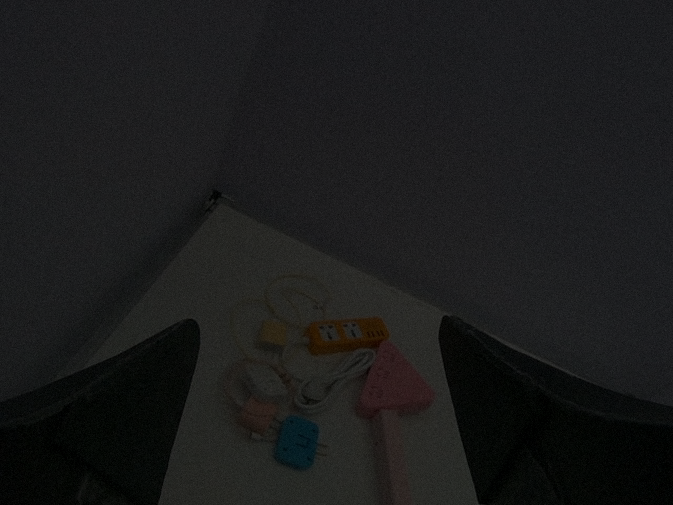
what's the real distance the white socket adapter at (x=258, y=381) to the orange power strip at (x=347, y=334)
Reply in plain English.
I'd say 195 mm.

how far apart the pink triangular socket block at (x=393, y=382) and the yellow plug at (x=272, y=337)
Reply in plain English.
approx 213 mm

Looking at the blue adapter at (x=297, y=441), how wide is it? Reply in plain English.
I'd estimate 59 mm.

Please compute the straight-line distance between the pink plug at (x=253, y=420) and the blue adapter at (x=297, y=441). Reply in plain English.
approx 68 mm

